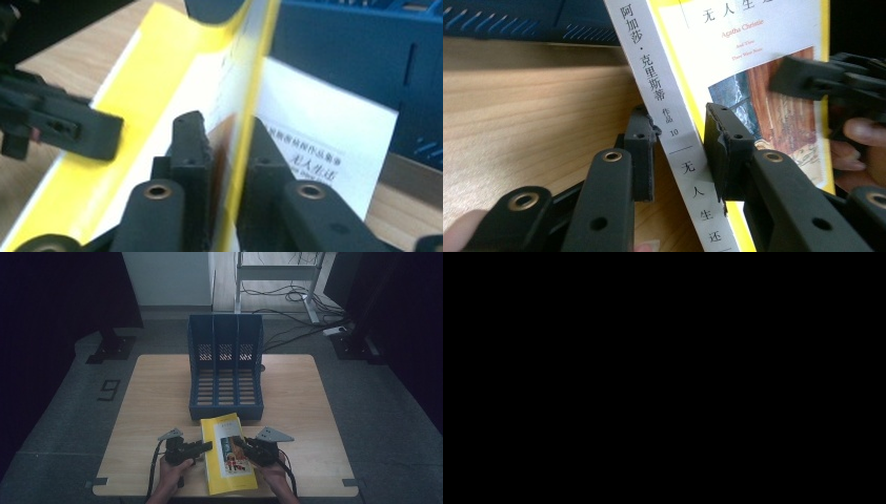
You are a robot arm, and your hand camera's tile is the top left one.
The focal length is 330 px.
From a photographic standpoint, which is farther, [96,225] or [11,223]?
[11,223]

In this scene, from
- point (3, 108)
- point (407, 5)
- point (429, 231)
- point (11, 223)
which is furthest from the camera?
point (407, 5)

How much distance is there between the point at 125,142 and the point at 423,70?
154 millimetres

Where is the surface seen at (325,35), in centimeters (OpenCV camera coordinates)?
(5.9, -5.2, 19.5)

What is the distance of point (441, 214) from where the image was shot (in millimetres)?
183

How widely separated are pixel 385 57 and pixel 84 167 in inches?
6.62

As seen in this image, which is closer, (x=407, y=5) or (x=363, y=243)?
(x=363, y=243)

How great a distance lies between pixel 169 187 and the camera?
0.069 m

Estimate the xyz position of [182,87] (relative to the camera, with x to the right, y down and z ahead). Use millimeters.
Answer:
(-22, -21, 179)

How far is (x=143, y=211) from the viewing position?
6.2 centimetres

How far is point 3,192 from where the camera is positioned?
247mm

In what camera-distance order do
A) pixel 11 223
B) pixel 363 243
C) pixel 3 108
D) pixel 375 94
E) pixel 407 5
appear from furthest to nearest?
pixel 407 5 → pixel 11 223 → pixel 375 94 → pixel 3 108 → pixel 363 243

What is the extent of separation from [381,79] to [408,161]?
0.186 ft

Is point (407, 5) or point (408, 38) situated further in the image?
point (407, 5)

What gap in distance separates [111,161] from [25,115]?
49mm

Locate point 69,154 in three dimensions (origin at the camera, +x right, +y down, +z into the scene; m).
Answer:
(-0.082, 0.015, 0.169)

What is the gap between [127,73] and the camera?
0.576ft

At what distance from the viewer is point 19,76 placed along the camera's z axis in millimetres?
202

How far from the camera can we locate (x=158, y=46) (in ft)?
0.590

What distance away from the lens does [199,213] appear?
78mm

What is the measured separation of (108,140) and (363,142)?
0.407ft

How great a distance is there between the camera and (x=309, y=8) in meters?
0.191

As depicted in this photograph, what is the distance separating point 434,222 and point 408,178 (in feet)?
0.093
